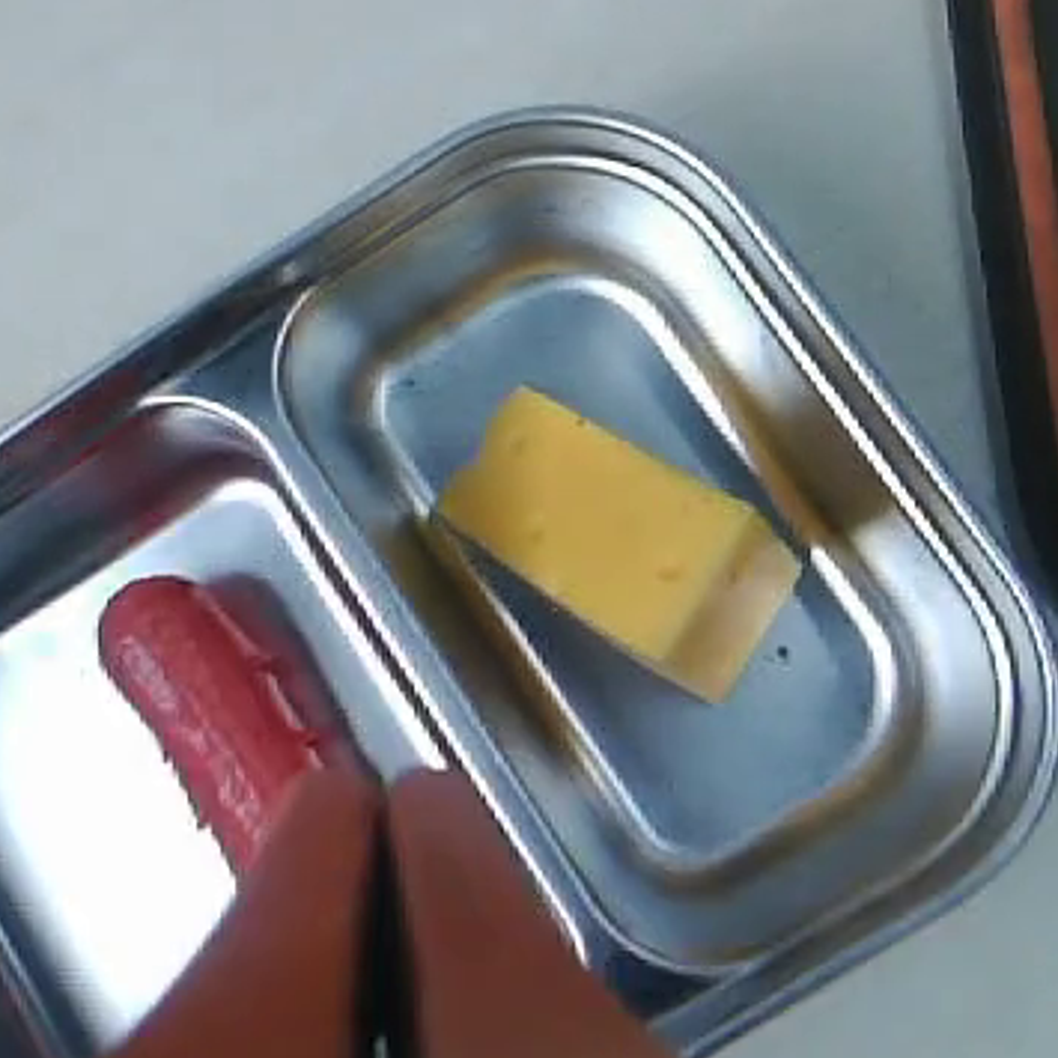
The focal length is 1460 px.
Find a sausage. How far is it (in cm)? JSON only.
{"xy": [242, 716], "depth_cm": 29.0}
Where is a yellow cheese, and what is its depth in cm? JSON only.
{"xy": [642, 546], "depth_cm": 26.7}
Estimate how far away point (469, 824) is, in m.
0.104
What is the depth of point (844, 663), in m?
0.293
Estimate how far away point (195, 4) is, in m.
0.333
